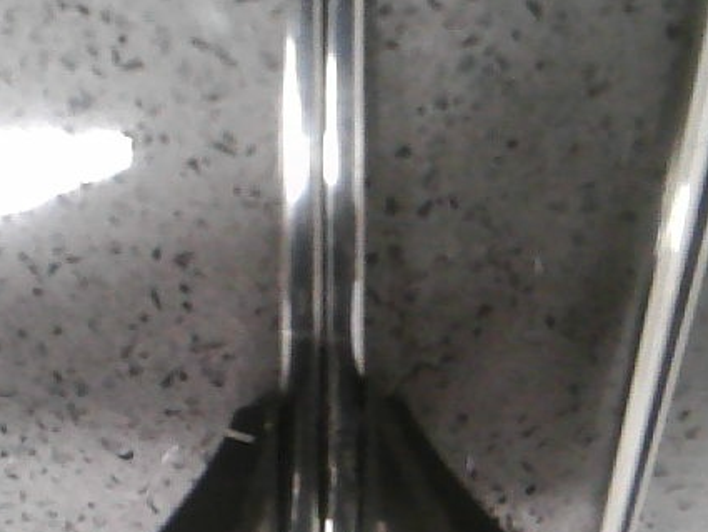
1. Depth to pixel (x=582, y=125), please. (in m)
0.114 m
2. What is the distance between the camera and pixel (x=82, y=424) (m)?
0.121 m
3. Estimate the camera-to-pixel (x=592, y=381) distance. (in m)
0.129 m
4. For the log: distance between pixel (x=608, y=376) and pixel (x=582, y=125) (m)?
0.040 m
